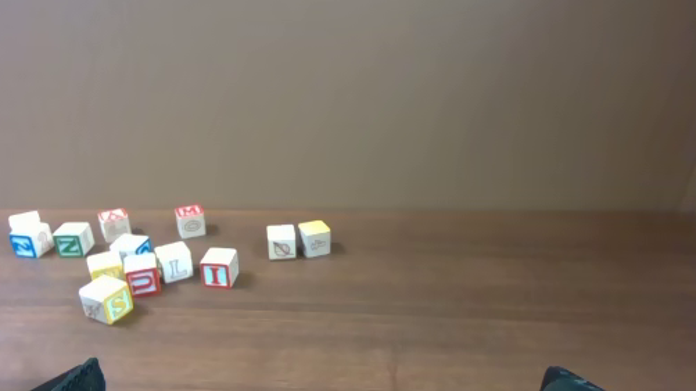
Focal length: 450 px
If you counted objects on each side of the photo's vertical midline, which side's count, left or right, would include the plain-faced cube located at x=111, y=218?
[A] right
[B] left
[B]
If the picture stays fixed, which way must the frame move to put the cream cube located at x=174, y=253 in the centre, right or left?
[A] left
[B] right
[A]
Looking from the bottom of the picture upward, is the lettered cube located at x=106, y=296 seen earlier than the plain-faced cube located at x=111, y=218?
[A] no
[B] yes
[B]
